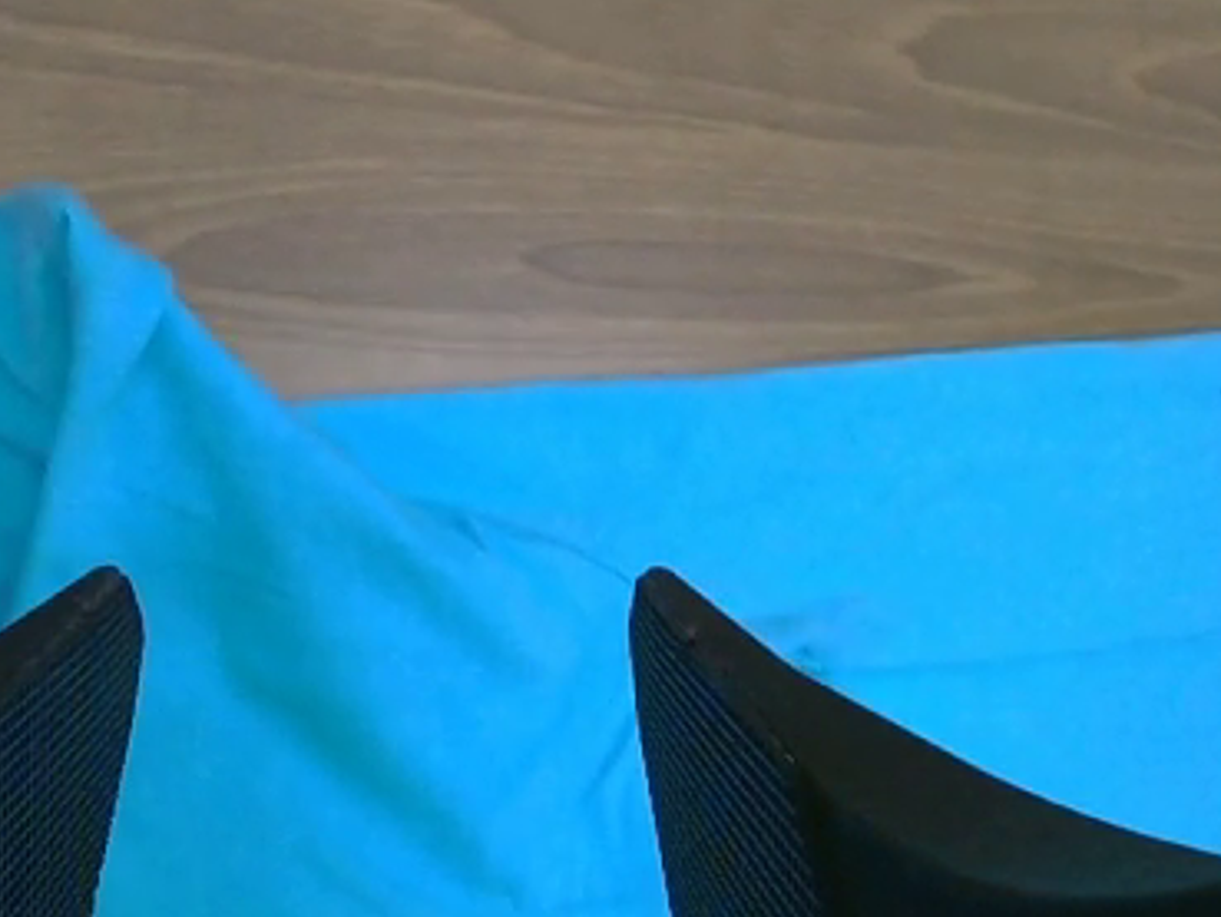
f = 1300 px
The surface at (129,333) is 0.7 inches above the table.
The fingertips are 5.6 inches off the table.
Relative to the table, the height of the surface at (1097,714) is 0.0 inches.
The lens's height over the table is 11.1 inches.
